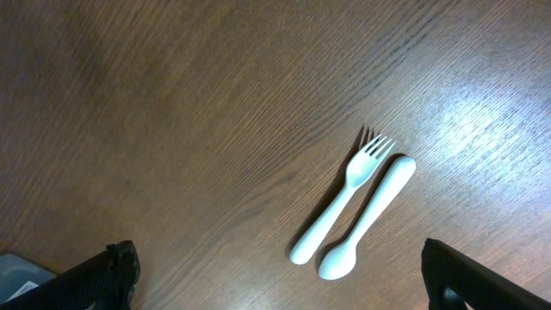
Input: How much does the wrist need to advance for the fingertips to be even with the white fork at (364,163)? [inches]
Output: 6.2 inches
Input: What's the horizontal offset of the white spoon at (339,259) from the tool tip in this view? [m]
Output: right by 0.069 meters
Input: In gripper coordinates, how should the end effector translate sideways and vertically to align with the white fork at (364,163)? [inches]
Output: right by 3.2 inches / down by 1.7 inches
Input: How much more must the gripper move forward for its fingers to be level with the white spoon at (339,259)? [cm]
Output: 14.7 centimeters
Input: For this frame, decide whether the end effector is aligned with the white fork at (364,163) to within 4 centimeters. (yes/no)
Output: no
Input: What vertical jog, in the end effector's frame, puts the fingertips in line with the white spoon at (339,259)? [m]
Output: down by 0.150 meters
